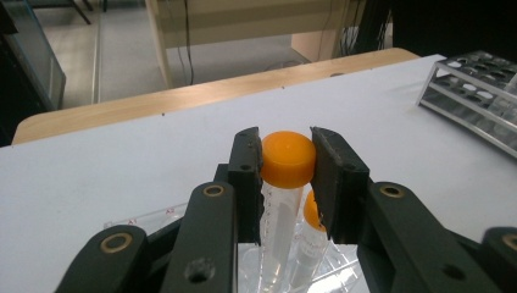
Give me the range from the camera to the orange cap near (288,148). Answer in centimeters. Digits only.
9.8
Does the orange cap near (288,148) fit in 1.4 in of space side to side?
Yes.
